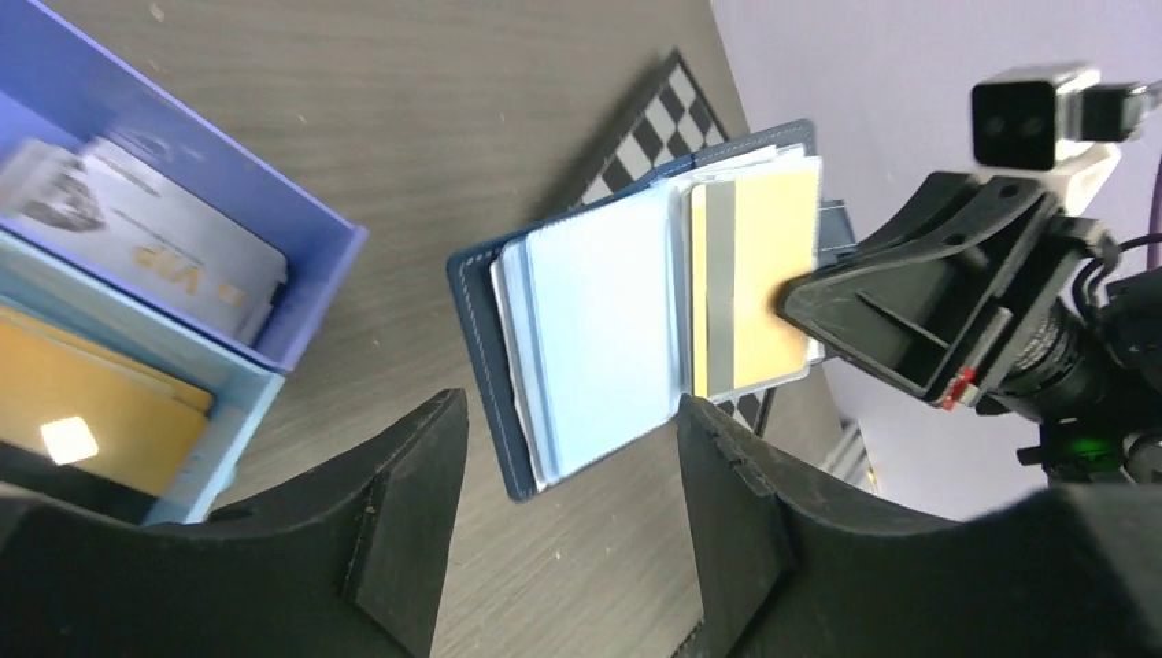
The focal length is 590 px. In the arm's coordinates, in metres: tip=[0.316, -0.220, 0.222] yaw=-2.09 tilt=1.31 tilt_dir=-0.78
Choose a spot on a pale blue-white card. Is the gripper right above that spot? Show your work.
Pale blue-white card: pixel (603, 336)
Going straight down, the gripper lands at: (281, 467)
Error right in the image ≈ 0.043 m
Error up in the image ≈ 0.035 m
Image right, in the arm's axes = (cos(yaw), sin(yaw)) = (cos(-2.09), sin(-2.09)) = (-0.496, -0.868)
Image up, in the arm's axes = (-sin(yaw), cos(yaw)) = (0.868, -0.496)
Move = error right × image right + error up × image up = 0.043 × (-0.496, -0.868) + 0.035 × (0.868, -0.496) = (0.009, -0.055) m
New position = tip + move = (0.316, -0.220) + (0.009, -0.055) = (0.325, -0.275) m
Length of the move = √(0.009² + (-0.055)²) = 0.056 m
Lined up (within 0.02 m)? 0.056 ≥ 0.02, so no
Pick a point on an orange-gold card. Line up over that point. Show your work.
Orange-gold card: pixel (96, 411)
Going straight down, the gripper lands at: (281, 467)
Error right in the image ≈ -0.078 m
Error up in the image ≈ 0.014 m
Image right, in the arm's axes = (cos(yaw), sin(yaw)) = (cos(-2.09), sin(-2.09)) = (-0.496, -0.868)
Image up, in the arm's axes = (-sin(yaw), cos(yaw)) = (0.868, -0.496)
Move = error right × image right + error up × image up = -0.078 × (-0.496, -0.868) + 0.014 × (0.868, -0.496) = (0.051, 0.061) m
New position = tip + move = (0.316, -0.220) + (0.051, 0.061) = (0.367, -0.159) m
Length of the move = √(0.051² + 0.061²) = 0.080 m
Lined up before moving (within 0.02 m)? 0.080 ≥ 0.02, so no
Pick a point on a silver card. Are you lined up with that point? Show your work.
Silver card: pixel (151, 240)
Going straight down, the gripper lands at: (281, 467)
Error right in the image ≈ -0.077 m
Error up in the image ≈ 0.088 m
Image right, in the arm's axes = (cos(yaw), sin(yaw)) = (cos(-2.09), sin(-2.09)) = (-0.496, -0.868)
Image up, in the arm's axes = (-sin(yaw), cos(yaw)) = (0.868, -0.496)
Move = error right × image right + error up × image up = -0.077 × (-0.496, -0.868) + 0.088 × (0.868, -0.496) = (0.115, 0.023) m
New position = tip + move = (0.316, -0.220) + (0.115, 0.023) = (0.431, -0.197) m
Length of the move = √(0.115² + 0.023²) = 0.117 m
Lined up (within 0.02 m)? 0.117 ≥ 0.02, so no
